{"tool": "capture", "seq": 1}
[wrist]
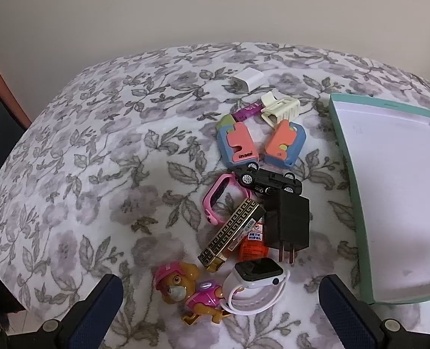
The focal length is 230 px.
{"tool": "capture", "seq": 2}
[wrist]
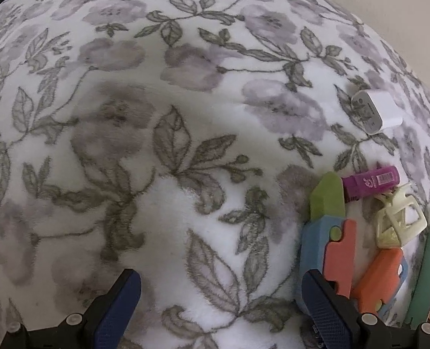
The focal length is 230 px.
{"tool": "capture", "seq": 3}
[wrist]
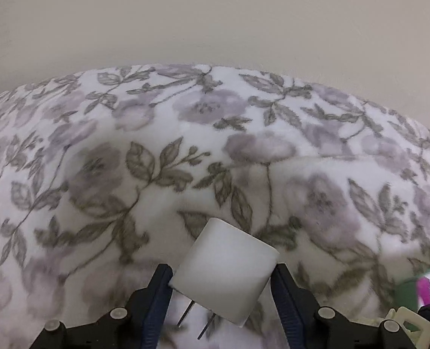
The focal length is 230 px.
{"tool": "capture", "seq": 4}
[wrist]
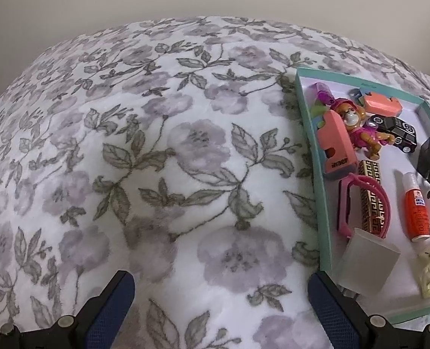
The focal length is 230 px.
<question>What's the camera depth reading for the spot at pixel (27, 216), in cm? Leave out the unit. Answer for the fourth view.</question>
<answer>21.7</answer>
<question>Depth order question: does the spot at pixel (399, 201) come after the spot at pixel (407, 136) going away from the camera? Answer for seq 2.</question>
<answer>No.</answer>
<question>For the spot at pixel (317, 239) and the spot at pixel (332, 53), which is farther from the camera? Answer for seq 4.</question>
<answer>spot at pixel (332, 53)</answer>
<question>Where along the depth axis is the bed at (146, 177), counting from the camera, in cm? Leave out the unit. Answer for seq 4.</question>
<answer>22.8</answer>
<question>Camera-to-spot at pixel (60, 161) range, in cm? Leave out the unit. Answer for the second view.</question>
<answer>14.0</answer>
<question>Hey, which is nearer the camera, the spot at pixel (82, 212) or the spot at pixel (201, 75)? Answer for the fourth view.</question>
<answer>spot at pixel (82, 212)</answer>
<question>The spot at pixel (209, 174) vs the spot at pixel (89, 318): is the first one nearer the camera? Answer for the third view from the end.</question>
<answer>No.</answer>
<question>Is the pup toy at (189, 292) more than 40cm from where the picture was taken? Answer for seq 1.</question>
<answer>No.</answer>
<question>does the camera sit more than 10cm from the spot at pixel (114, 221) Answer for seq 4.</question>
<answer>Yes.</answer>
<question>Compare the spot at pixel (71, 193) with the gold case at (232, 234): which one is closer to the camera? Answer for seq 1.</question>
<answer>gold case at (232, 234)</answer>
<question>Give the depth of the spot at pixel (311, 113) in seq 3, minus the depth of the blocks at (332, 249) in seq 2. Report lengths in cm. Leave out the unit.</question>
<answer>11.3</answer>
